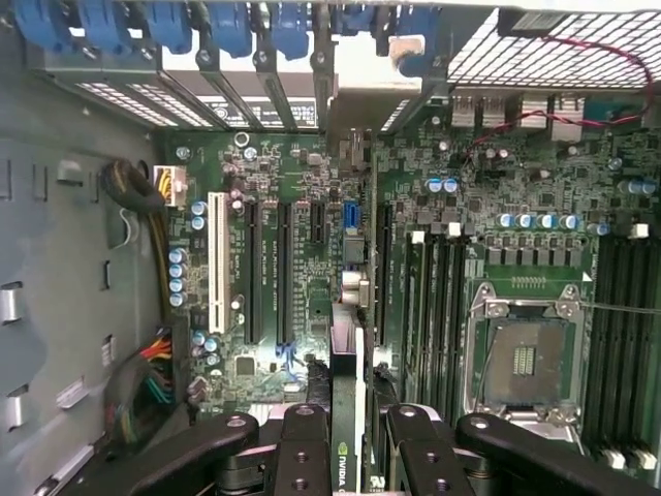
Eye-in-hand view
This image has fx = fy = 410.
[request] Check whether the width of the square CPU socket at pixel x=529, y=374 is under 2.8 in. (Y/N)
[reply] Y
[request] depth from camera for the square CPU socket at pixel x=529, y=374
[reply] 26.6 cm
